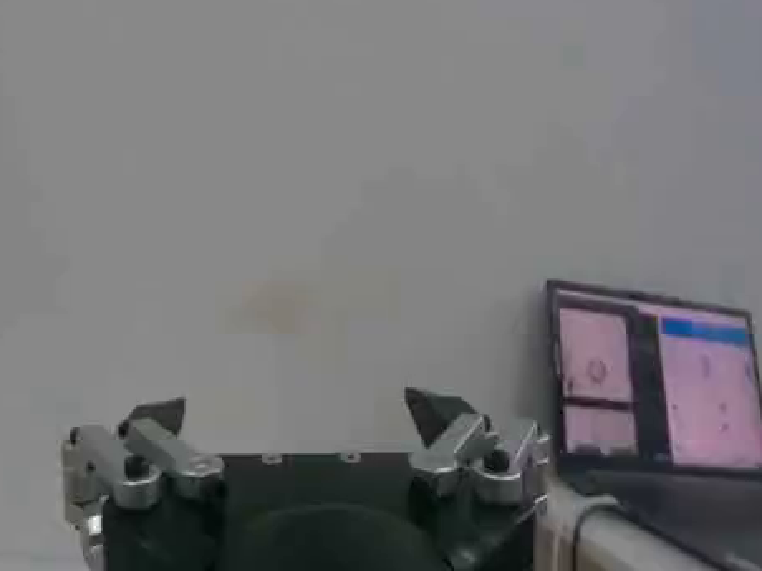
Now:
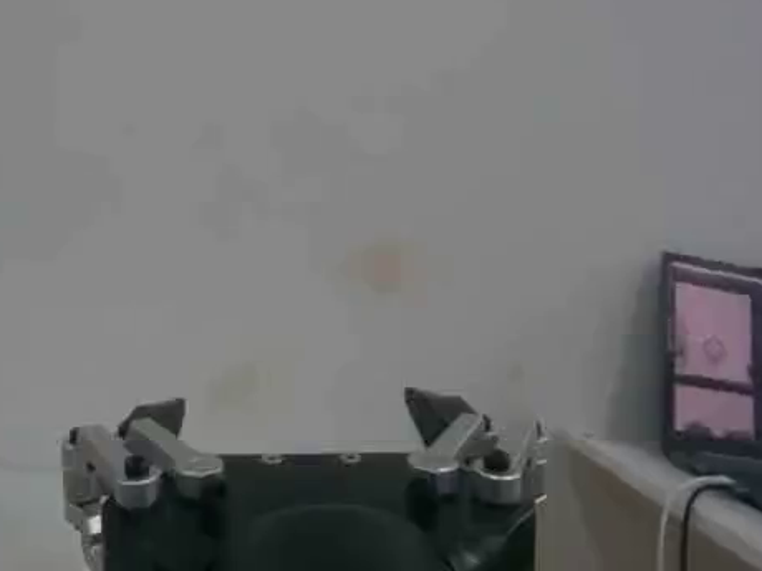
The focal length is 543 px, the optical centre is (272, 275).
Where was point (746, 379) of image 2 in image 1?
[626, 397]
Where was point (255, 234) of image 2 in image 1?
[147, 281]
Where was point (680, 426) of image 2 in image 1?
[570, 446]
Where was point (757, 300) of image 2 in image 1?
[632, 321]
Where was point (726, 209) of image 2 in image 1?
[598, 237]
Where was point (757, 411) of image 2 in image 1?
[638, 426]
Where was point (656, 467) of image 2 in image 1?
[551, 491]
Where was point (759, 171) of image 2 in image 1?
[622, 201]
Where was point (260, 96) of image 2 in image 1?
[146, 141]
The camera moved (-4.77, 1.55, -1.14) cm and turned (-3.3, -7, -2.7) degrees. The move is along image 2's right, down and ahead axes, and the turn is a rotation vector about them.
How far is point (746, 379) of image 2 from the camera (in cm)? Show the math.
In image 1: (626, 397)
Lens distortion: too large to triangulate
Depth ≈ 66.7 cm
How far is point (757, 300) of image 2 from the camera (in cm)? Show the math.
In image 1: (632, 321)
Lens distortion: too large to triangulate
Depth ≈ 69.2 cm
